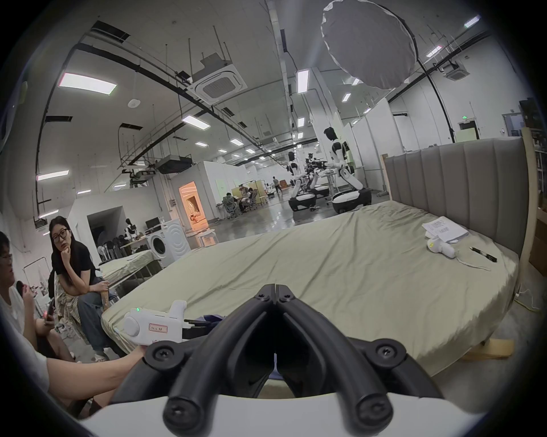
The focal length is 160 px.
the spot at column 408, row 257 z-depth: 42 centimeters.
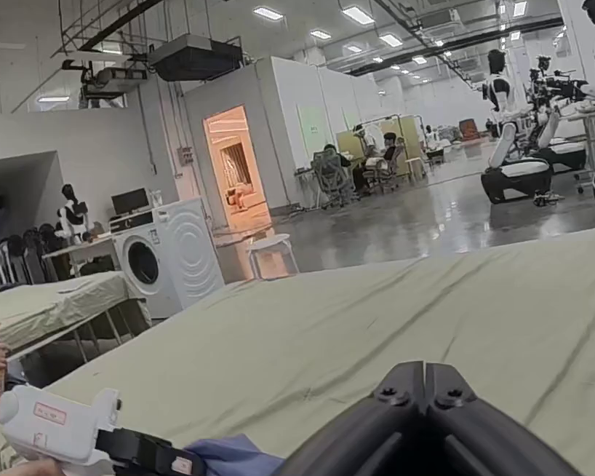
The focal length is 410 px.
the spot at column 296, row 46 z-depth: 904 centimeters.
